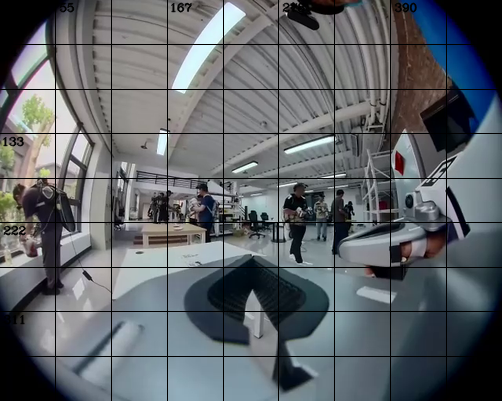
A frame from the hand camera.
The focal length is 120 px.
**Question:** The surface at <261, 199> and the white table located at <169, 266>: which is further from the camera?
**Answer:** the surface at <261, 199>

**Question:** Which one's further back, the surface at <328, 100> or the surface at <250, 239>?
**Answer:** the surface at <250, 239>

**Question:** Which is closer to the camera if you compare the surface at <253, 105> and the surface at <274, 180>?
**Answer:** the surface at <253, 105>

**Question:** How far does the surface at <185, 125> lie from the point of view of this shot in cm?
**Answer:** about 220 centimeters

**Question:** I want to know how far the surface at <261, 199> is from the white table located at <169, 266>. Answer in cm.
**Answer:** about 600 centimeters

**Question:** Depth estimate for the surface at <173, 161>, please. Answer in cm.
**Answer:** about 397 centimeters

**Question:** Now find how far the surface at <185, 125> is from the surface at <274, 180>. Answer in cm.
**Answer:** about 449 centimeters

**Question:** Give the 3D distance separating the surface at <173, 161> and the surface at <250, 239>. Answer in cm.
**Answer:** about 426 centimeters

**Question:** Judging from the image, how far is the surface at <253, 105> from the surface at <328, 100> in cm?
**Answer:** about 133 centimeters

